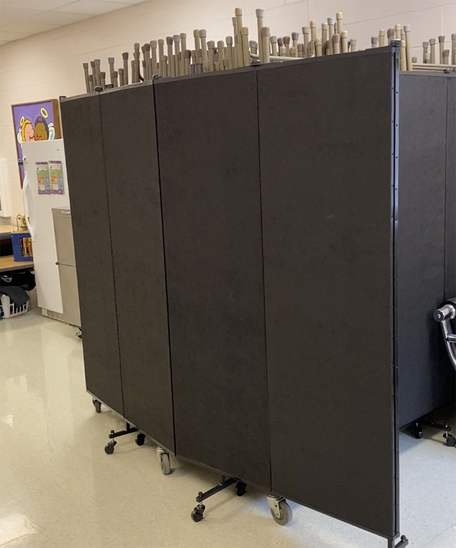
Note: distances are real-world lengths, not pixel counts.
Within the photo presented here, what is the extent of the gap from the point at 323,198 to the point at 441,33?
2.19 m

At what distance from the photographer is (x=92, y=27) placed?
6.73 meters

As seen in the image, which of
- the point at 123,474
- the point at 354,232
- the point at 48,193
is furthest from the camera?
the point at 48,193

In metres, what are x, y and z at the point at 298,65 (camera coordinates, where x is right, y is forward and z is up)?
(0.25, 2.28, 0.75)

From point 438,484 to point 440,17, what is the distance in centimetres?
271

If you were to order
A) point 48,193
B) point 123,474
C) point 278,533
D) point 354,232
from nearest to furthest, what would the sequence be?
point 354,232 → point 278,533 → point 123,474 → point 48,193

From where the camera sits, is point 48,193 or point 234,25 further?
point 48,193

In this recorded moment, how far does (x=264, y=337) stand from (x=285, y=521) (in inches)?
32.2

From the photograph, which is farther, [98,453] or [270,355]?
[98,453]

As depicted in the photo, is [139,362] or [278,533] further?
[139,362]

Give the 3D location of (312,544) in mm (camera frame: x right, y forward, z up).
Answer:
(352, 2631, -1120)

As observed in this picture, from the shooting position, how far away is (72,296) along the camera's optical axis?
5785 millimetres

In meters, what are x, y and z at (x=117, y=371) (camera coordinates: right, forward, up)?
(-0.63, 3.61, -0.55)

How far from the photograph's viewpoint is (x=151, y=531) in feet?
9.12

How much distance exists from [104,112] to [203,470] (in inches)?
75.2

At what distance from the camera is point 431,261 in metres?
3.38

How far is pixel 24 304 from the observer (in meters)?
6.60

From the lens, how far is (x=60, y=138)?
7.14 m

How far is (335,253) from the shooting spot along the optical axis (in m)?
2.34

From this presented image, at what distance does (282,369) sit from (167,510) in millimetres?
924

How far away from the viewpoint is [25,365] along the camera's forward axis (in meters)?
5.07

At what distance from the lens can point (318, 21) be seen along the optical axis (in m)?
4.59

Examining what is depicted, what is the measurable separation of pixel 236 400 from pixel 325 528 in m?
0.66
